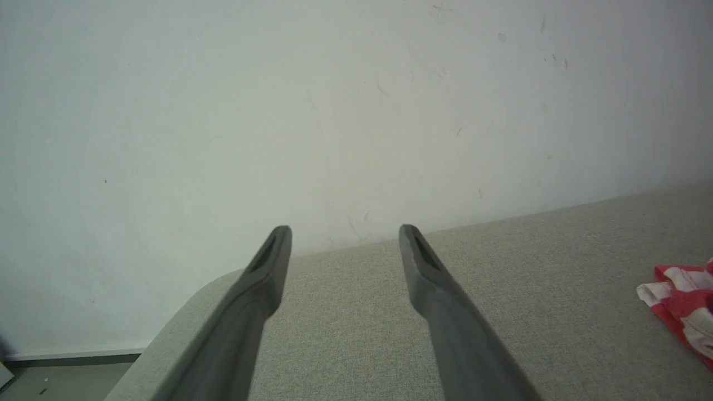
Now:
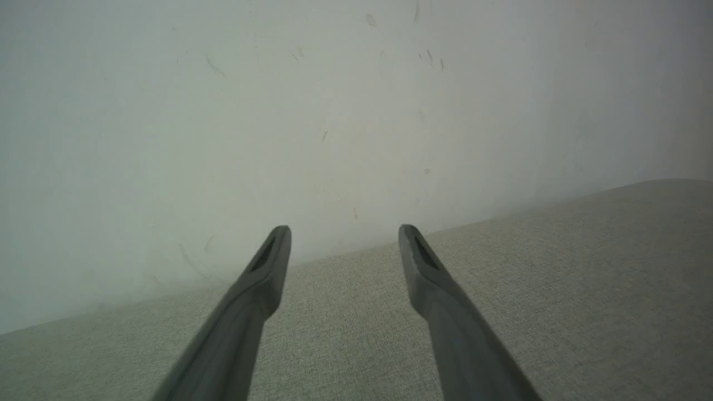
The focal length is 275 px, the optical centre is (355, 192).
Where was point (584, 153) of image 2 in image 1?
out of view
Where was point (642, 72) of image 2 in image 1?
out of view
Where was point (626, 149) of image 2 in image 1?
out of view
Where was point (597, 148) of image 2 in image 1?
out of view
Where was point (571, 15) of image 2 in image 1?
out of view
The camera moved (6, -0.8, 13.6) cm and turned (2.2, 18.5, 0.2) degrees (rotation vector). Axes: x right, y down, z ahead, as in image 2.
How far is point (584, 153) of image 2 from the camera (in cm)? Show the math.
Match in image 1: out of view, so can't triangulate
Estimated depth ≈ 49.4 cm
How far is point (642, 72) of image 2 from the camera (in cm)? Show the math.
Match in image 1: out of view, so can't triangulate
Estimated depth ≈ 46.0 cm
